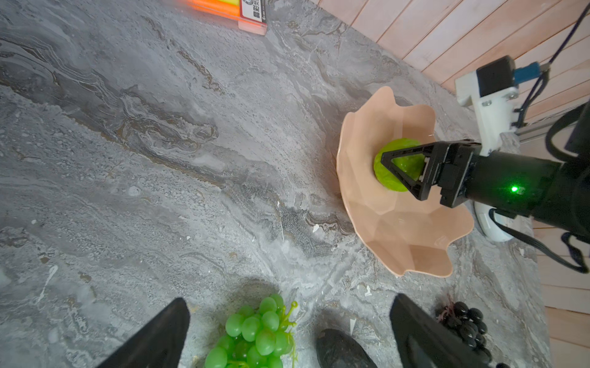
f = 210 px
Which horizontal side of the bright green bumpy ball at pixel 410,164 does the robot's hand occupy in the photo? Left.
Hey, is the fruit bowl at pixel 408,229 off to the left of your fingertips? No.
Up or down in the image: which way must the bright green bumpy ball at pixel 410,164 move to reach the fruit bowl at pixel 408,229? Down.
